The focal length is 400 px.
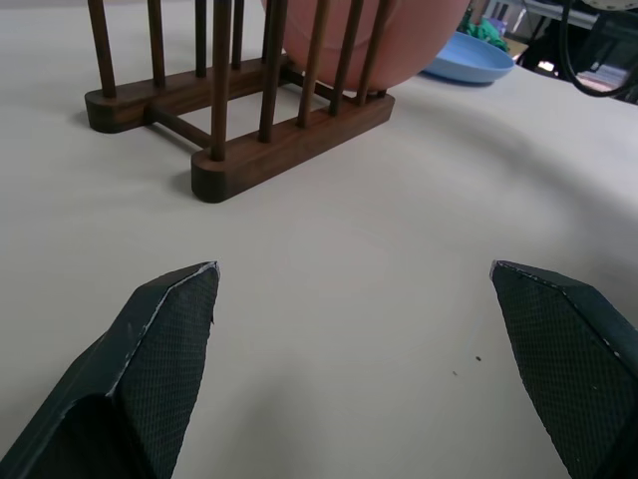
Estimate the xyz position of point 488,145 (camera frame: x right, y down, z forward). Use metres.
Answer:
(0.158, -0.090, 0.367)

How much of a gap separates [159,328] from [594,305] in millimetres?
78

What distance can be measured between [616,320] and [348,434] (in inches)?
3.71

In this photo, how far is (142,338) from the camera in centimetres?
6.3

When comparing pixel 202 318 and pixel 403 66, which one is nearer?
pixel 202 318

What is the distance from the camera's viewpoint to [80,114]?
0.260 metres

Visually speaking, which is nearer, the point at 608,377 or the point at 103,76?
the point at 608,377

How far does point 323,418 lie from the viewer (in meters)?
0.136

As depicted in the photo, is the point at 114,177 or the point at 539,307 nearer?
the point at 539,307

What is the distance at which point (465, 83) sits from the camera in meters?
0.518

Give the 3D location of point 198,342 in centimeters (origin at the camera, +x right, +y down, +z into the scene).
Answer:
(-2.7, 2.3, 8.7)

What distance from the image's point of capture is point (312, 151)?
0.274m

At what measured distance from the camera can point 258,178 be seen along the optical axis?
9.35 inches

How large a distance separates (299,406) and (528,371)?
8.0 cm

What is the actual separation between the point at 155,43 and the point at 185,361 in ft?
0.833

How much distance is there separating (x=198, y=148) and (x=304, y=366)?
17.0 centimetres

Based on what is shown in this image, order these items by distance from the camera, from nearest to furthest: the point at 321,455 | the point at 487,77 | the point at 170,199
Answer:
the point at 321,455
the point at 170,199
the point at 487,77

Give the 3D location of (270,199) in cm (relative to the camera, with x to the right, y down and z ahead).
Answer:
(-2.9, -2.5, 23.2)

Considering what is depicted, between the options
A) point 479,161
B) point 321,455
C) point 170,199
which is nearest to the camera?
point 321,455

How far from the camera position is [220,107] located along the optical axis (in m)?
0.199

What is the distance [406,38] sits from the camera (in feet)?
0.910

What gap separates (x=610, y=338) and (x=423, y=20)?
263 mm

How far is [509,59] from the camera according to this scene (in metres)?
0.566
